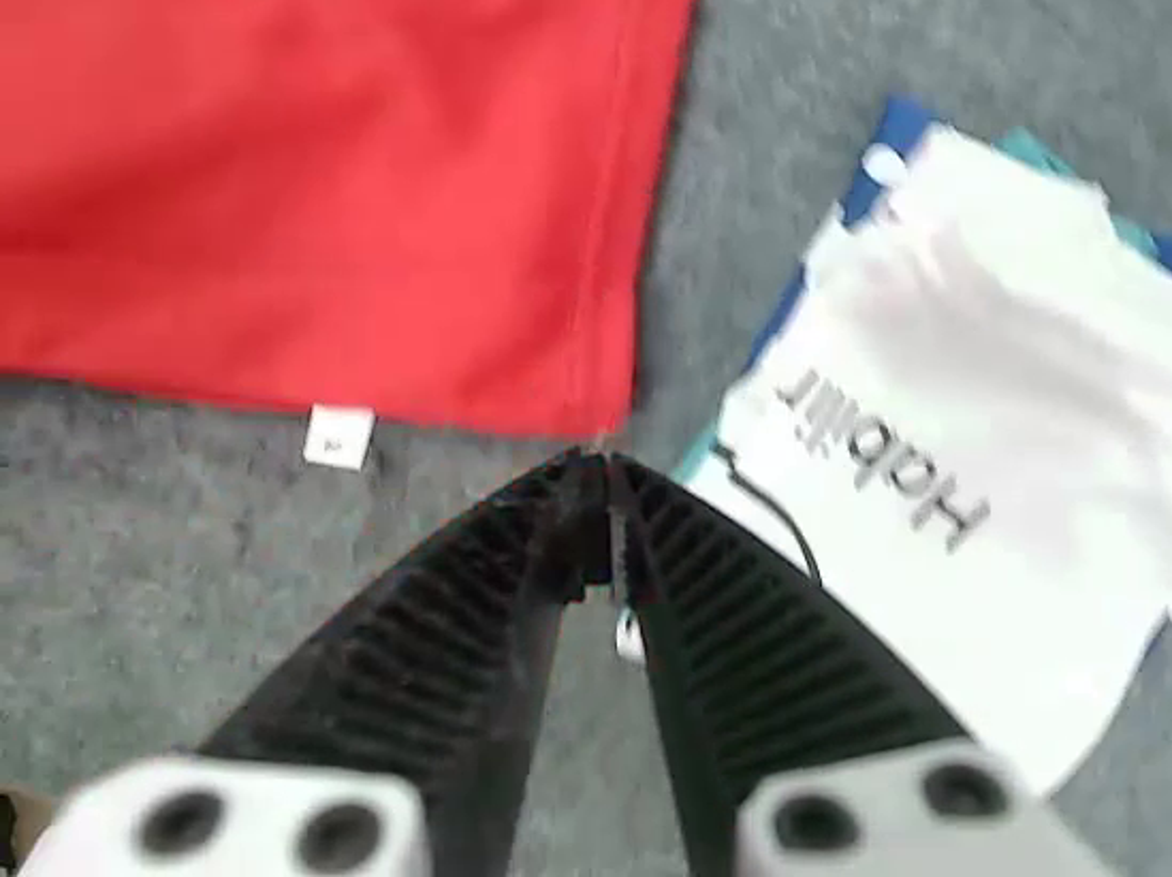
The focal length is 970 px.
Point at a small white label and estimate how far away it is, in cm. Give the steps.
Position in the image: (338, 429)
Edge pixels: (332, 467), (344, 408)
Apparent size = sqrt((344 - 332)**2 + (467 - 408)**2) = 60 px
Physical size ~ 1.6 cm
Depth = focal length * physical size / apparent size = 970 * 1.6 / 60 = 25.9 cm
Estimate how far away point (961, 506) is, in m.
0.28
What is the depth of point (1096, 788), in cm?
36.7
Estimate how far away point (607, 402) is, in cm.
26.8
